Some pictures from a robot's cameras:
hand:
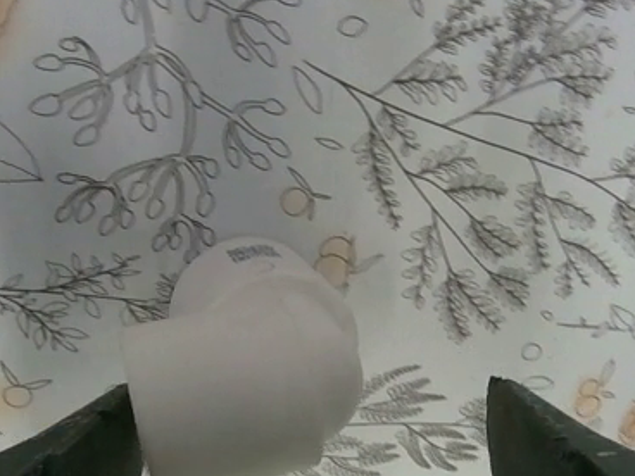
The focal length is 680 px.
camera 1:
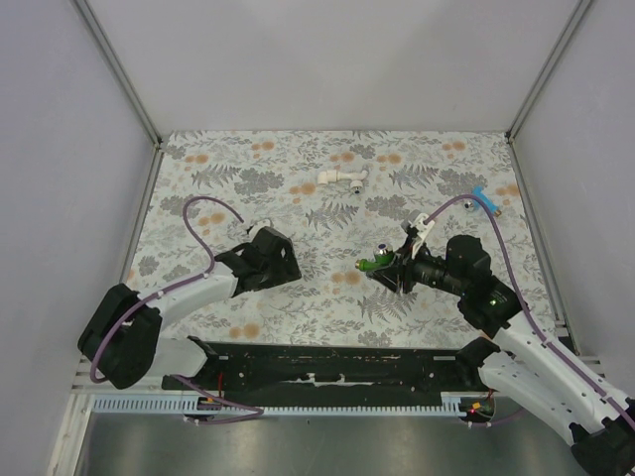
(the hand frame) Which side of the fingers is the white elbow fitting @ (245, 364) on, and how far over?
left 1.2 centimetres
